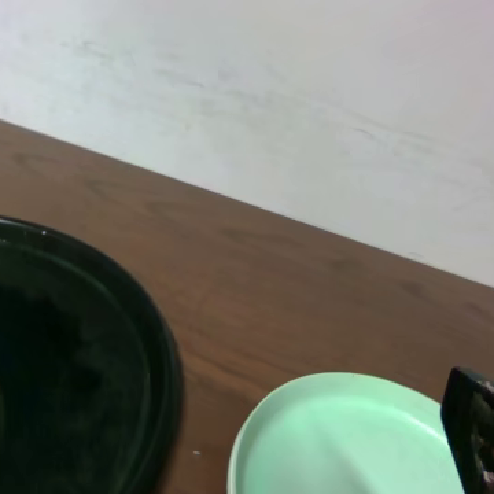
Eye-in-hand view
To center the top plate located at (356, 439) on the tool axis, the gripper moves 97 mm right and 179 mm down.
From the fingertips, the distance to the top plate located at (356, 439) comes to 254 mm.
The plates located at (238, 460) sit 188 mm from the gripper's fingertips.
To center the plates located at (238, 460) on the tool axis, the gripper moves 13 mm right and 151 mm down.
